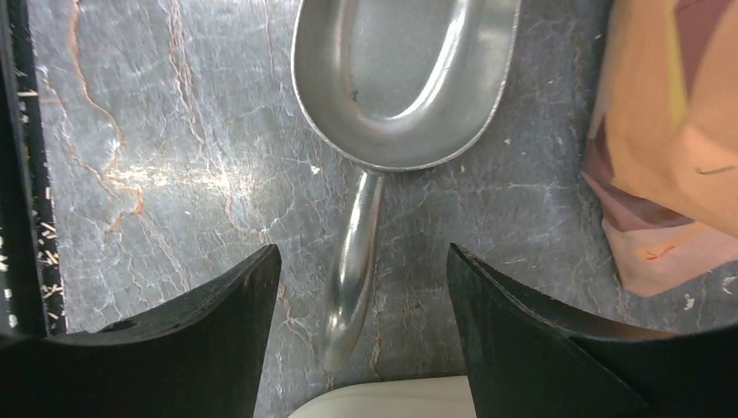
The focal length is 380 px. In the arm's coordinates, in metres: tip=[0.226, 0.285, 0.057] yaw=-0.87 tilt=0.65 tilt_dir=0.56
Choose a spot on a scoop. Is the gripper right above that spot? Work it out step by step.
Scoop: pixel (400, 63)
Spot straight below the gripper: (353, 223)
Error right in the picture: about 0.022 m
Error up in the picture: about 0.077 m
Picture right, in the arm's axes = (cos(yaw), sin(yaw)) = (cos(-0.87), sin(-0.87)) = (0.645, -0.764)
Picture up, in the arm's axes = (-sin(yaw), cos(yaw)) = (0.764, 0.645)
Move = error right * picture right + error up * picture up = 0.022 * (0.645, -0.764) + 0.077 * (0.764, 0.645) = (0.073, 0.033) m
New position = tip + move = (0.226, 0.285) + (0.073, 0.033) = (0.299, 0.318) m
Length of the move = sqrt(0.073^2 + 0.033^2) = 0.080 m
Lined up (within 0.02 m)? 0.080 >= 0.02, so no
